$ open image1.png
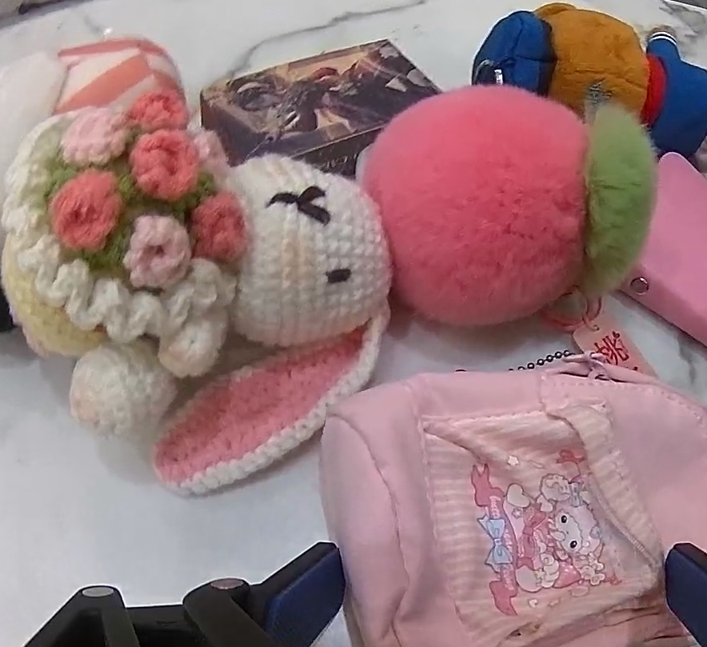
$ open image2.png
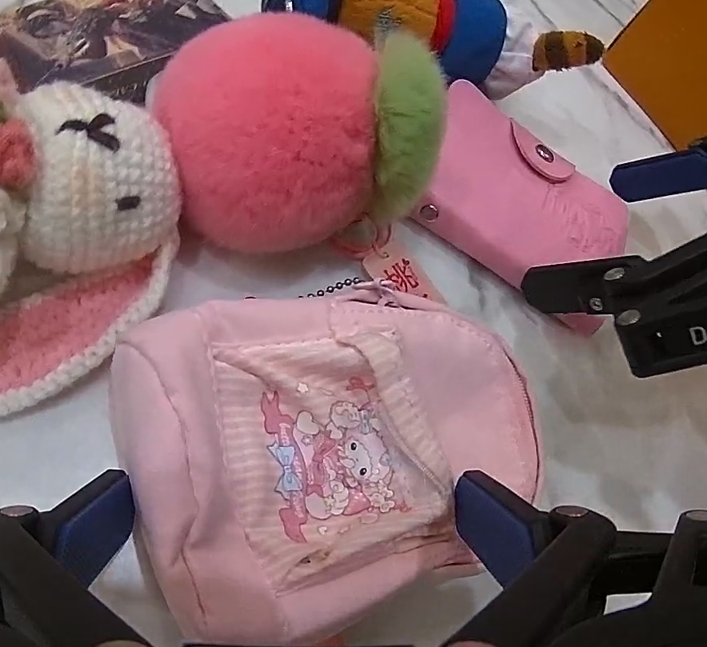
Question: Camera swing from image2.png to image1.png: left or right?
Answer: Left

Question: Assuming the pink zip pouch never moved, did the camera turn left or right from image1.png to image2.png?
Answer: Right

